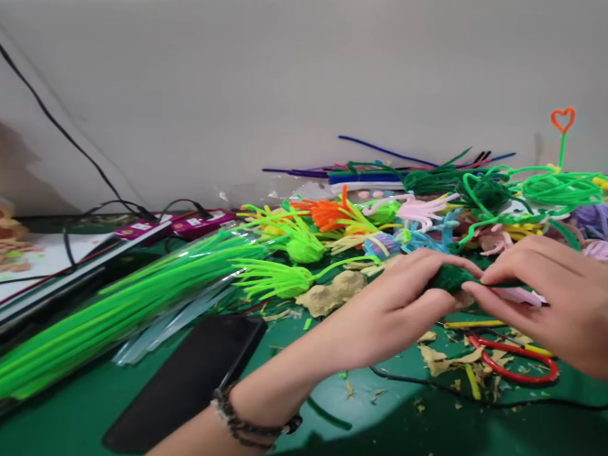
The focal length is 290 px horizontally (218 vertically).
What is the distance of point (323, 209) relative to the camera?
1.504 ft

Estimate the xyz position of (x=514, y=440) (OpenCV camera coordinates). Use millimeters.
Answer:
(166, 235, 176)

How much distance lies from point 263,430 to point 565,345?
174 mm

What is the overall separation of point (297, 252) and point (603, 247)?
438mm

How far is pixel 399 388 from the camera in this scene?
0.818ft

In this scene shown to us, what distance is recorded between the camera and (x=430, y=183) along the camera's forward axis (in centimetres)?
43.8

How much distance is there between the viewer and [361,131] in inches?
62.96

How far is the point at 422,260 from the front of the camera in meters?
0.170

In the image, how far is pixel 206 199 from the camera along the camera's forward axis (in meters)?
0.727

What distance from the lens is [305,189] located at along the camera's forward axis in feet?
1.970

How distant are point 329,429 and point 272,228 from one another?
38.1cm

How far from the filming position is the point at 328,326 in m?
0.158

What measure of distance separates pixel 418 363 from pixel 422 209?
0.892 ft

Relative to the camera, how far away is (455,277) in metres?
0.157

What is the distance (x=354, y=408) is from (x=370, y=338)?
187 millimetres

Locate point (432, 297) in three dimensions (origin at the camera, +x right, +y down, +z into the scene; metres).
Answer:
(0.065, 0.048, 0.137)

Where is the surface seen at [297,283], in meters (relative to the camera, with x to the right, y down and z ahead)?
(-0.007, 0.096, 0.393)
